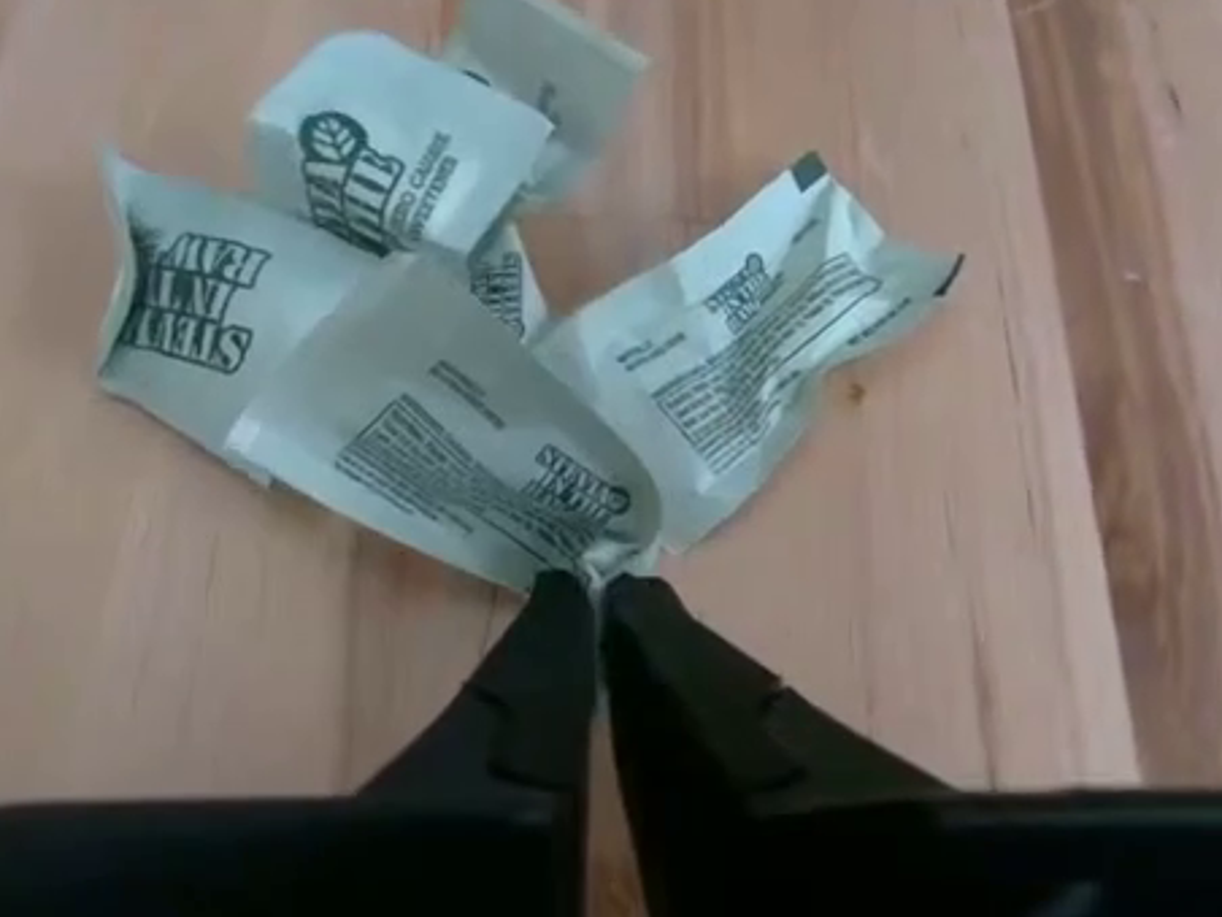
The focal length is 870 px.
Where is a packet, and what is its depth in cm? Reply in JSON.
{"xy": [396, 150], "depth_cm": 11.7}
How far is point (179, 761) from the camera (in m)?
0.107
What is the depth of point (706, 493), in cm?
11.4
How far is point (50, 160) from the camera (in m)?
0.152
